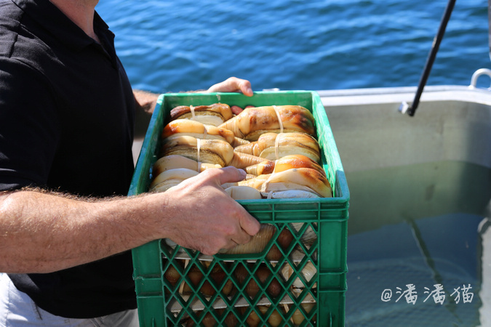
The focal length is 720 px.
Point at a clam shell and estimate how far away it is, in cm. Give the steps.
Pixel: (254, 242)
Edge pixels: (221, 253), (276, 229)
Size in pixels = sqrt((276 - 221)**2 + (253 - 229)**2) = 60 px
True size ~ 9.0 cm
Distance = focal length * true size / size in pixels = 720 * 9.0 / 60 = 108.0 cm
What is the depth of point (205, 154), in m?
1.28
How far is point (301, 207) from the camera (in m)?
1.07
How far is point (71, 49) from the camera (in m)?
1.23
